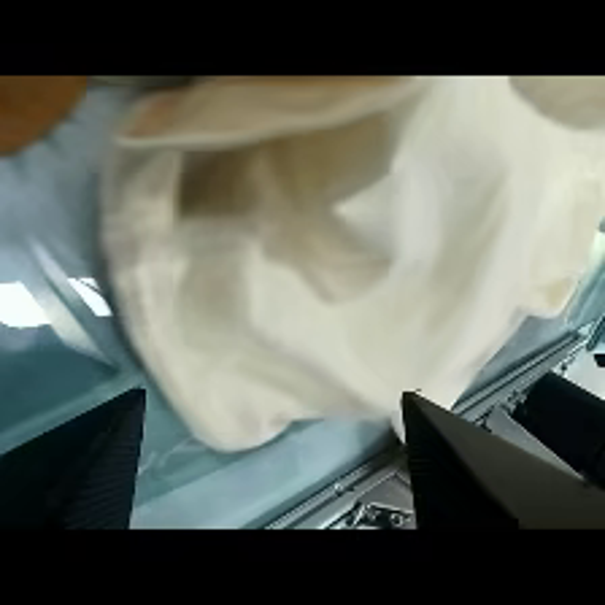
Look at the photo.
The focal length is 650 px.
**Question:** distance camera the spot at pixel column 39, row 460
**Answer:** about 8.5 centimeters

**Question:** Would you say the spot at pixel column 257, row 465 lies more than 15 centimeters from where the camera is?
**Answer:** yes

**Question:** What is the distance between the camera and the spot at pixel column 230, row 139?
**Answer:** about 16.1 centimeters

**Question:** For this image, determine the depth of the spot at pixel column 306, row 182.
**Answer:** about 19.1 centimeters

